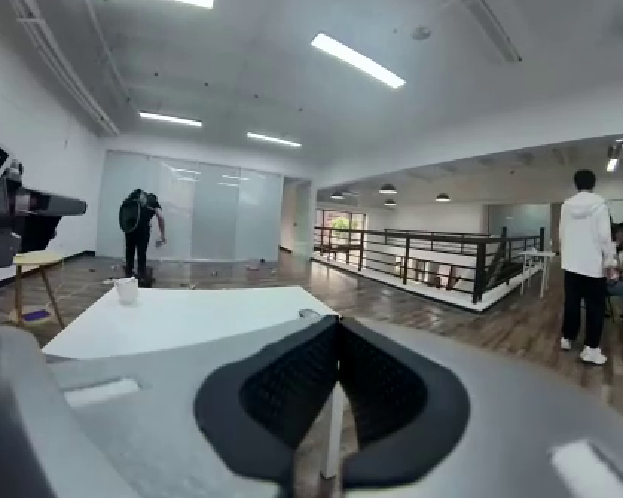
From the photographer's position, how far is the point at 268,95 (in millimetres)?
3805

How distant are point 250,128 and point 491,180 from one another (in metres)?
6.171

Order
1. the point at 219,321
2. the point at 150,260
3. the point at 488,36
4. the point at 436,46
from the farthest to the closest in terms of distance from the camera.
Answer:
the point at 150,260
the point at 436,46
the point at 488,36
the point at 219,321

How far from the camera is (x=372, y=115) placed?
3.870m

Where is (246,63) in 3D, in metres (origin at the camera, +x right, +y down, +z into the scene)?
(-1.136, -2.883, 2.811)

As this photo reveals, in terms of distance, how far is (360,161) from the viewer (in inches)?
169.06

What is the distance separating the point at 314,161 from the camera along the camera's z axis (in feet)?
18.753

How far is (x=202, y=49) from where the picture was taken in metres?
2.466

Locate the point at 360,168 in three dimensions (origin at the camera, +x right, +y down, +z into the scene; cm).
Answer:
(99.2, -163.3, 430.3)

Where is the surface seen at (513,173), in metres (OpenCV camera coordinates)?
(4.899, -1.693, 3.973)

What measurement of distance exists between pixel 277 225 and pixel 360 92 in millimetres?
3550

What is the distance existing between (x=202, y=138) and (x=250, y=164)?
123.8 cm

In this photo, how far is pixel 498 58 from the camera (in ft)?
5.421

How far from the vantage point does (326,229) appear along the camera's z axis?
5.498 metres

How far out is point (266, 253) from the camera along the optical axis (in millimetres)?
5555

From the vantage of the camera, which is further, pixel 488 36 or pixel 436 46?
pixel 436 46

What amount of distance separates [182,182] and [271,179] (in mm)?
2055

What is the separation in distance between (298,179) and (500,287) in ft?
16.654

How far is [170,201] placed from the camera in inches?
175.26

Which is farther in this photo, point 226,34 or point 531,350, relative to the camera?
point 226,34

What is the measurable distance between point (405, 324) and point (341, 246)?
3.450m

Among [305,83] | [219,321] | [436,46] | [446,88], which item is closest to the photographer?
[219,321]

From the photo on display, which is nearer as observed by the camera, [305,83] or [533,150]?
[533,150]
